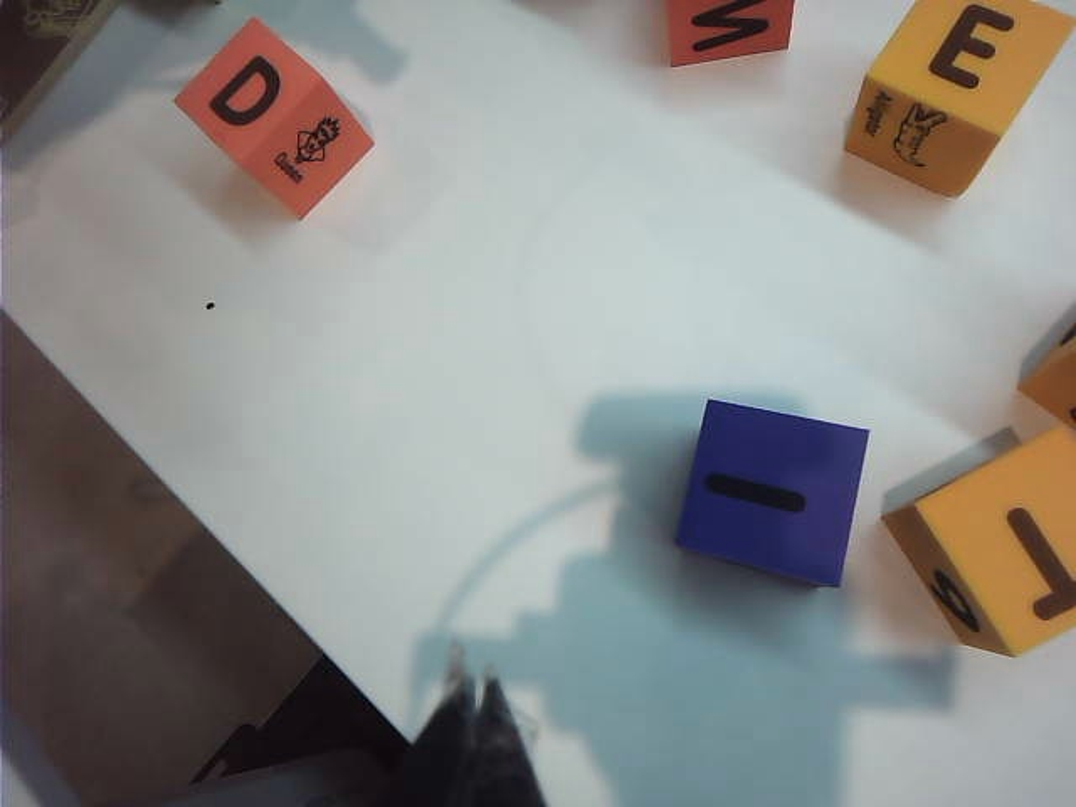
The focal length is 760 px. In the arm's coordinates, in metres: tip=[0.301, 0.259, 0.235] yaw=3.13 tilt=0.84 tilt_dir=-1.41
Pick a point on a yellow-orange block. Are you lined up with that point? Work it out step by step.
Yellow-orange block: pixel (962, 63)
Going straight down, the gripper lands at: (632, 646)
Offset right in the image ≈ 0.120 m
Offset up in the image ≈ 0.195 m
Image right, in the arm's axes = (cos(yaw), sin(yaw)) = (cos(3.13), sin(3.13)) = (-1.000, 0.012)
Image up, in the arm's axes = (-sin(yaw), cos(yaw)) = (-0.012, -1.000)
Move = offset right × image right + offset up × image up = 0.120 × (-1.000, 0.012) + 0.195 × (-0.012, -1.000) = (-0.122, -0.194) m
Goal = tip + move = (0.301, 0.259) + (-0.122, -0.194) = (0.179, 0.065) m
Distance to move = √((-0.122)² + (-0.194)²) = 0.229 m
Lined up (within 0.02 m)? 0.229 ≥ 0.02, so no
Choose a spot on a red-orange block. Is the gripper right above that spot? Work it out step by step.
Red-orange block: pixel (263, 105)
Going straight down, the gripper lands at: (632, 646)
Offset right in the image ≈ -0.145 m
Offset up in the image ≈ 0.212 m
Image right, in the arm's axes = (cos(yaw), sin(yaw)) = (cos(3.13), sin(3.13)) = (-1.000, 0.012)
Image up, in the arm's axes = (-sin(yaw), cos(yaw)) = (-0.012, -1.000)
Move = offset right × image right + offset up × image up = -0.145 × (-1.000, 0.012) + 0.212 × (-0.012, -1.000) = (0.142, -0.214) m
Goal = tip + move = (0.301, 0.259) + (0.142, -0.214) = (0.443, 0.045) m
Distance to move = √(0.142² + (-0.214)²) = 0.257 m
Lined up (within 0.02 m)? 0.257 ≥ 0.02, so no
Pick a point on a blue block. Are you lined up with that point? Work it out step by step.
Blue block: pixel (775, 478)
Going straight down, the gripper lands at: (632, 646)
Offset right in the image ≈ 0.051 m
Offset up in the image ≈ 0.054 m
Image right, in the arm's axes = (cos(yaw), sin(yaw)) = (cos(3.13), sin(3.13)) = (-1.000, 0.012)
Image up, in the arm's axes = (-sin(yaw), cos(yaw)) = (-0.012, -1.000)
Move = offset right × image right + offset up × image up = 0.051 × (-1.000, 0.012) + 0.054 × (-0.012, -1.000) = (-0.052, -0.053) m
Goal = tip + move = (0.301, 0.259) + (-0.052, -0.053) = (0.249, 0.206) m
Distance to move = √((-0.052)² + (-0.053)²) = 0.074 m
Lined up (within 0.02 m)? 0.074 ≥ 0.02, so no
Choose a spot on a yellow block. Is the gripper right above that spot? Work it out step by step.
Yellow block: pixel (1051, 385)
Going straight down, the gripper lands at: (632, 646)
Offset right in the image ≈ 0.147 m
Offset up in the image ≈ 0.090 m
Image right, in the arm's axes = (cos(yaw), sin(yaw)) = (cos(3.13), sin(3.13)) = (-1.000, 0.012)
Image up, in the arm's axes = (-sin(yaw), cos(yaw)) = (-0.012, -1.000)
Move = offset right × image right + offset up × image up = 0.147 × (-1.000, 0.012) + 0.090 × (-0.012, -1.000) = (-0.148, -0.088) m
Goal = tip + move = (0.301, 0.259) + (-0.148, -0.088) = (0.153, 0.171) m
Distance to move = √((-0.148)² + (-0.088)²) = 0.172 m
Lined up (within 0.02 m)? 0.172 ≥ 0.02, so no
